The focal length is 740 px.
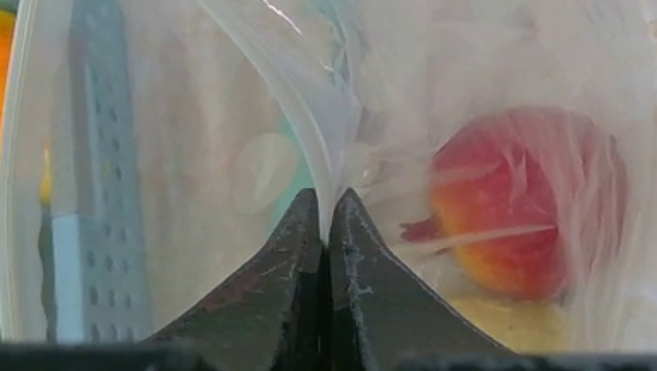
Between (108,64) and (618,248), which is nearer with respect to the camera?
(618,248)

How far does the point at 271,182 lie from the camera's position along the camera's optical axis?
348 mm

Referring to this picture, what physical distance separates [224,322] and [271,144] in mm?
274

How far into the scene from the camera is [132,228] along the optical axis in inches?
12.87

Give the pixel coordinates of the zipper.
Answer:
[50,28]

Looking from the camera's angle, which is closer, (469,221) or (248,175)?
(469,221)

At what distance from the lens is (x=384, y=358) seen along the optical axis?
71mm

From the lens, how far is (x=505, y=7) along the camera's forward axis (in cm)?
33.4

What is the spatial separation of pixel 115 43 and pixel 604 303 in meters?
0.248

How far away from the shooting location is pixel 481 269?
0.276 m

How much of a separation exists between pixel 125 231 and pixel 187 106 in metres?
0.073

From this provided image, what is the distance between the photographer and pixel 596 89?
0.322m

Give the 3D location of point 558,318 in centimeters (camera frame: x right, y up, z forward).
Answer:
(8.9, -5.1, 28.9)

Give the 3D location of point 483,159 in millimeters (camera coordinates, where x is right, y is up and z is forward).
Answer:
(60, 10, 287)

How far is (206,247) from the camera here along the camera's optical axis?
344 millimetres

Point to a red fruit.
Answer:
(522, 182)

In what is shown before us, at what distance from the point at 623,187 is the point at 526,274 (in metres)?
0.071

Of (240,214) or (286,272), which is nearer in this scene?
(286,272)

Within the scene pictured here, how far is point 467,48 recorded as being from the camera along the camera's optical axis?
323 mm
